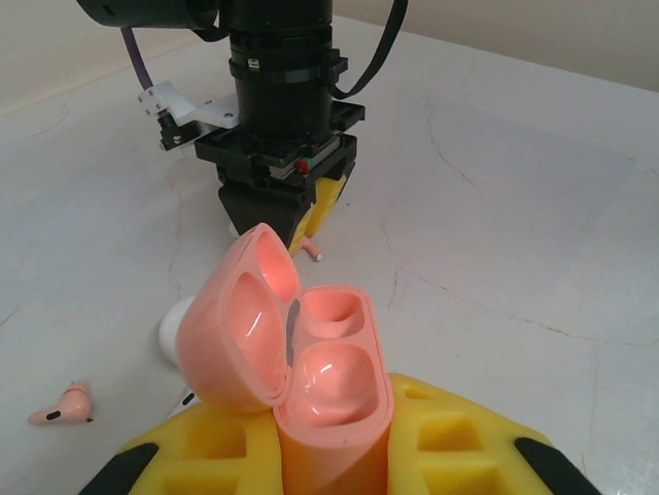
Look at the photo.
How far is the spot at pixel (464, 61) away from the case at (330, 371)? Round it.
23 inches

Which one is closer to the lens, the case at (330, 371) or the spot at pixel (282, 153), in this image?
The case at (330, 371)

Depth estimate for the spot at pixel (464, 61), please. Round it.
22 inches

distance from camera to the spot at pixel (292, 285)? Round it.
4 inches

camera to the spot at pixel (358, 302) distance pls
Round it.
4 inches

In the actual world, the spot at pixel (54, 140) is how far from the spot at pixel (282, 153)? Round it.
13 inches

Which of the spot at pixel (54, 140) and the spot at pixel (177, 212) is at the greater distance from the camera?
The spot at pixel (54, 140)

